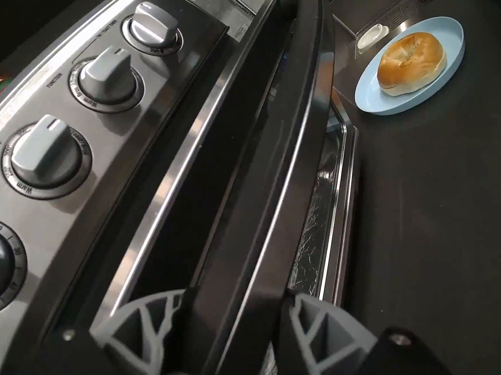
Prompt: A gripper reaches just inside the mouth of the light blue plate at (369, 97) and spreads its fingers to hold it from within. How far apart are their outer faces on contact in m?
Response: 0.17 metres

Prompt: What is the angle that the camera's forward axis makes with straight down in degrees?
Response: 69 degrees

